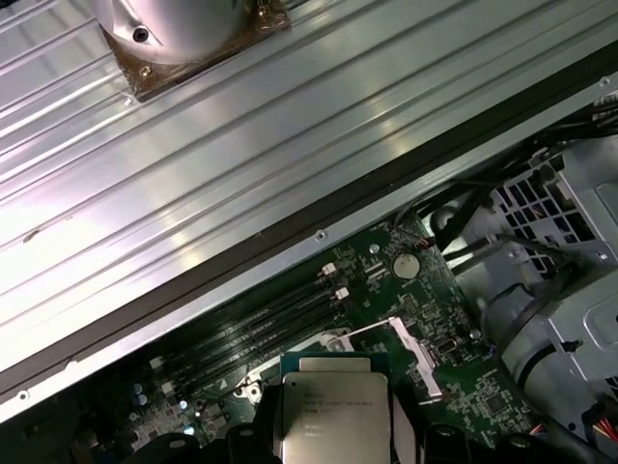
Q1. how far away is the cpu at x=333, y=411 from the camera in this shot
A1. Maybe 15.1 centimetres.

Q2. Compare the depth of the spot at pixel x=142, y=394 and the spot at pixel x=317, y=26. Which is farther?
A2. the spot at pixel x=317, y=26

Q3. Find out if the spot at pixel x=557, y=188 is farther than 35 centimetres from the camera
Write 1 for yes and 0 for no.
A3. 0

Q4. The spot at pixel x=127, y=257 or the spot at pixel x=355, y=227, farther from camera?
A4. Looks like the spot at pixel x=127, y=257.

